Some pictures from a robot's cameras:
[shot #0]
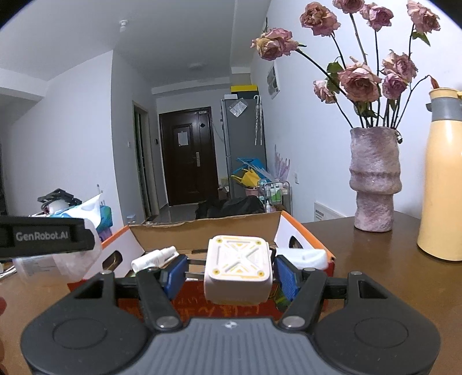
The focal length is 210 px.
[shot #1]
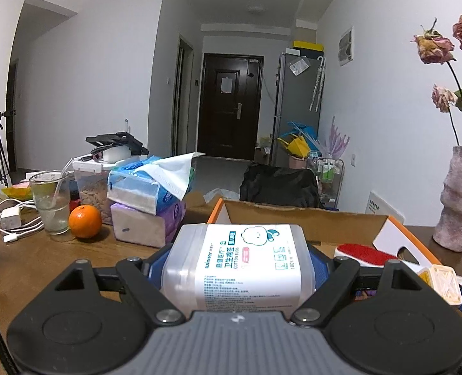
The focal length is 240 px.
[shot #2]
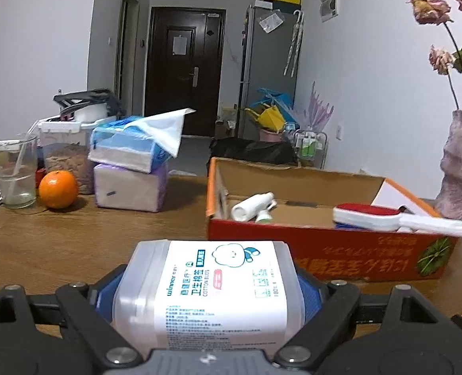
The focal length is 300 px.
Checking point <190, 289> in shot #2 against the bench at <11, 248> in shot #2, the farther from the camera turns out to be the bench at <11, 248> in shot #2.
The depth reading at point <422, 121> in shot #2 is one hundred two centimetres.
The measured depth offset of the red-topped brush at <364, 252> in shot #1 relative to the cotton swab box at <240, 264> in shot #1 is twenty centimetres.
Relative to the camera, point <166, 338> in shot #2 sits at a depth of nine centimetres.
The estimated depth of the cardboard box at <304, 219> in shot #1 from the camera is forty-one centimetres.
